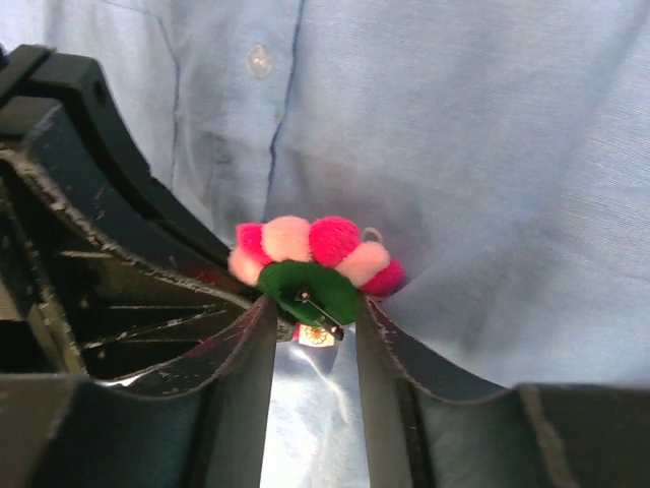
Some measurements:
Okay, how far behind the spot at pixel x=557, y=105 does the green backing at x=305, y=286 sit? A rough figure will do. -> 3 centimeters.
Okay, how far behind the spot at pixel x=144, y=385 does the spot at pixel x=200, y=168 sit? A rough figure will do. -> 12 centimeters.
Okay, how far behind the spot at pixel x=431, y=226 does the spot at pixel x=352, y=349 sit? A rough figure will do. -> 3 centimeters.
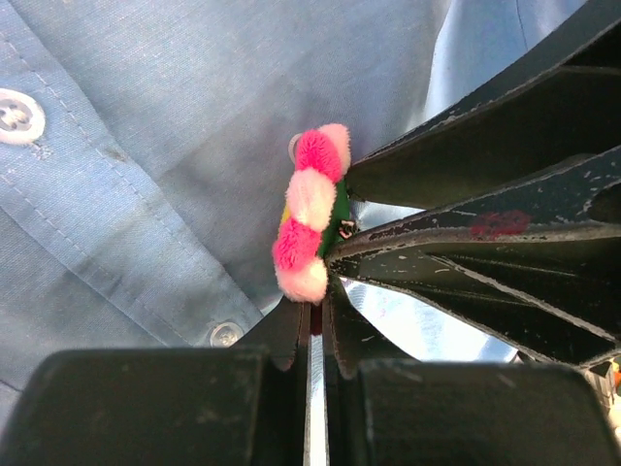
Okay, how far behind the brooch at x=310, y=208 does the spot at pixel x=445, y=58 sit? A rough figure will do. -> 7 centimeters.
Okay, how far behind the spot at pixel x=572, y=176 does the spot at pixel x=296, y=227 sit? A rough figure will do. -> 3 centimeters.
